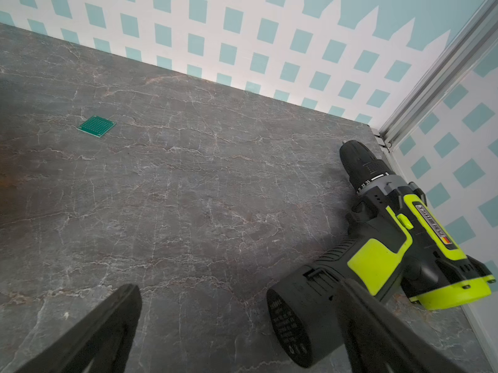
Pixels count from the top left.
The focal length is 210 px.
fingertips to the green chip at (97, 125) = 26.8 centimeters
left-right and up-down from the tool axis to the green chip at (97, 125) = 17.7 centimeters left / 2.9 centimeters up
